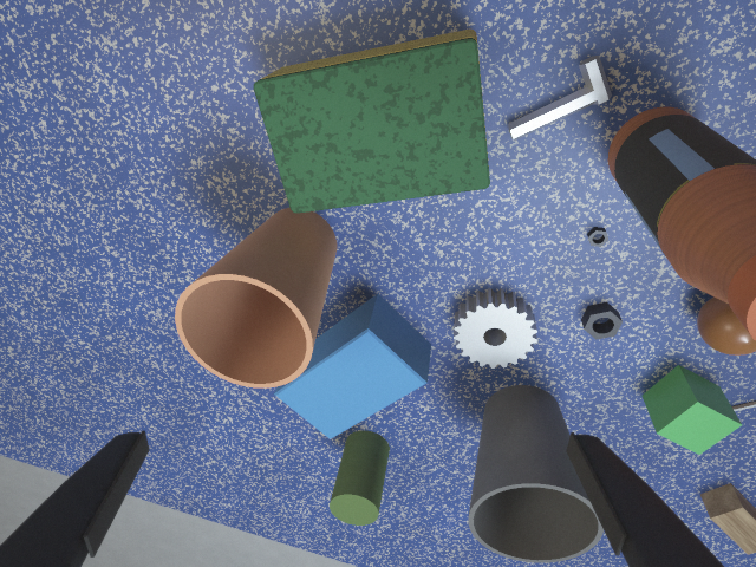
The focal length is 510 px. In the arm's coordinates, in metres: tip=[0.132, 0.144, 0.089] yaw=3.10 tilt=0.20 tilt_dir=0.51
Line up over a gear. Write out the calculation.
Gear: pixel (495, 340)
Going straight down, the gripper lands at: (416, 197)
Offset right in the picture ≈ 0.055 m
Offset up in the picture ≈ -0.104 m
Picture right, in the arm's axes = (cos(yaw), sin(yaw)) = (cos(3.10), sin(3.10)) = (-0.999, 0.042)
Picture up, in the arm's axes = (-sin(yaw), cos(yaw)) = (-0.042, -0.999)
Move = offset right · picture right + offset up · picture up = 0.055 · (-0.999, 0.042) + (-0.104) · (-0.042, -0.999) = (-0.051, 0.106) m
Goal = tip + move = (0.132, 0.144) + (-0.051, 0.106) = (0.081, 0.250) m
Length of the move = √((-0.051)² + 0.106²) = 0.118 m
Lined up before the move (within 0.02 m)? 0.118 ≥ 0.02, so no
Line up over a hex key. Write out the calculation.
Hex key: pixel (568, 103)
Going straight down, the gripper lands at: (416, 197)
Offset right in the picture ≈ 0.068 m
Offset up in the picture ≈ 0.043 m
Picture right, in the arm's axes = (cos(yaw), sin(yaw)) = (cos(3.10), sin(3.10)) = (-0.999, 0.042)
Picture up, in the arm's axes = (-sin(yaw), cos(yaw)) = (-0.042, -0.999)
Move = offset right · picture right + offset up · picture up = 0.068 · (-0.999, 0.042) + 0.043 · (-0.042, -0.999) = (-0.070, -0.040) m
Goal = tip + move = (0.132, 0.144) + (-0.070, -0.040) = (0.062, 0.104) m
Length of the move = √((-0.070)² + (-0.040)²) = 0.081 m
Lined up before the move (within 0.02 m)? 0.081 ≥ 0.02, so no
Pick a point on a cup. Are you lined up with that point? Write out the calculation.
Cup: pixel (251, 315)
Going straight down, the gripper lands at: (416, 197)
Offset right in the picture ≈ -0.089 m
Offset up in the picture ≈ -0.075 m
Picture right, in the arm's axes = (cos(yaw), sin(yaw)) = (cos(3.10), sin(3.10)) = (-0.999, 0.042)
Picture up, in the arm's axes = (-sin(yaw), cos(yaw)) = (-0.042, -0.999)
Move = offset right · picture right + offset up · picture up = -0.089 · (-0.999, 0.042) + (-0.075) · (-0.042, -0.999) = (0.092, 0.071) m
Goal = tip + move = (0.132, 0.144) + (0.092, 0.071) = (0.224, 0.215) m
Length of the move = √(0.092² + 0.071²) = 0.116 m
Lined up (within 0.02 m)? 0.116 ≥ 0.02, so no
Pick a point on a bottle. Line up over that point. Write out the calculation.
Bottle: pixel (693, 202)
Going straight down, the gripper lands at: (416, 197)
Offset right in the picture ≈ 0.098 m
Offset up in the picture ≈ 0.032 m
Picture right, in the arm's axes = (cos(yaw), sin(yaw)) = (cos(3.10), sin(3.10)) = (-0.999, 0.042)
Picture up, in the arm's axes = (-sin(yaw), cos(yaw)) = (-0.042, -0.999)
Move = offset right · picture right + offset up · picture up = 0.098 · (-0.999, 0.042) + 0.032 · (-0.042, -0.999) = (-0.099, -0.028) m
Goal = tip + move = (0.132, 0.144) + (-0.099, -0.028) = (0.033, 0.116) m
Length of the move = √((-0.099)² + (-0.028)²) = 0.103 m
Lined up before the move (within 0.02 m)? 0.103 ≥ 0.02, so no
